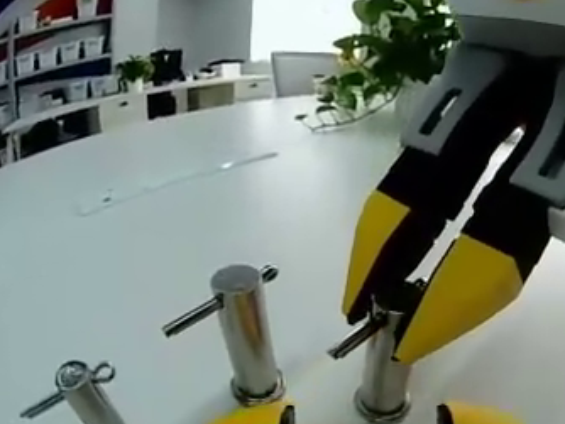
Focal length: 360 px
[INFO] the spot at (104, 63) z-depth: 4.4 m
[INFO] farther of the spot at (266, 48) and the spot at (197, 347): the spot at (266, 48)
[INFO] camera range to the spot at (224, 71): 3.8 m
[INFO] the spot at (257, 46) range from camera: 4.2 m
